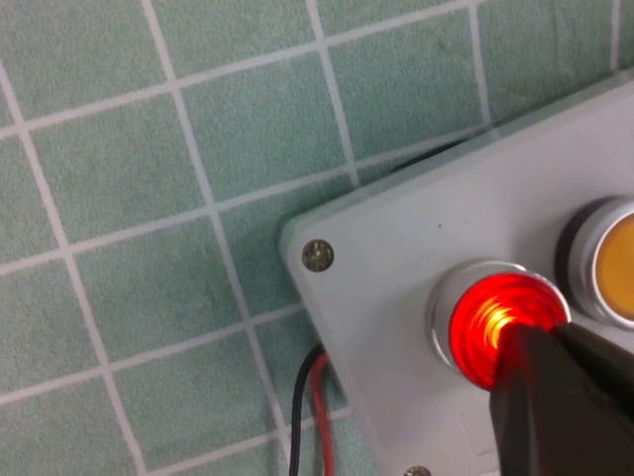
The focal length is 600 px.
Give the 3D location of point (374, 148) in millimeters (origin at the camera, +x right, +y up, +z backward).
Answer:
(21, 31, -193)

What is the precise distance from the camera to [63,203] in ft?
0.613

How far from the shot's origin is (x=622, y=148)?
129mm

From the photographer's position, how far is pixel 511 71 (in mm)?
194

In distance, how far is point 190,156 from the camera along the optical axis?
0.188 m

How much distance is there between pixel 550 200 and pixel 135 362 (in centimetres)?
13.4

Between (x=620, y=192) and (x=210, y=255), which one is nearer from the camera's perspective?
(x=620, y=192)

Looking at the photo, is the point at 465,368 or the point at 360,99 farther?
the point at 360,99

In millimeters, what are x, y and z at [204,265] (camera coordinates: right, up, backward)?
(-34, -6, -193)

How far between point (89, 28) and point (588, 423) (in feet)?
0.558

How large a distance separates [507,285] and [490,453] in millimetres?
44

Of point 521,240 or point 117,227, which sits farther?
point 117,227

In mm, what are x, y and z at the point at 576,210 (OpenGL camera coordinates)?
(58, 8, -132)

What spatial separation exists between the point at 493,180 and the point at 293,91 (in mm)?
81

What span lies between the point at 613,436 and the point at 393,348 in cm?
6.1

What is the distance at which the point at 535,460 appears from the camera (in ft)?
0.233

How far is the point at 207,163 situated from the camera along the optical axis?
189 mm

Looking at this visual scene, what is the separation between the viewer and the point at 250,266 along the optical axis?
0.194 m

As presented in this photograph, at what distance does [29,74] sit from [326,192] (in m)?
0.097

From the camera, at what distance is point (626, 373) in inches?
3.68

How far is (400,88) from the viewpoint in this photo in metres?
0.192
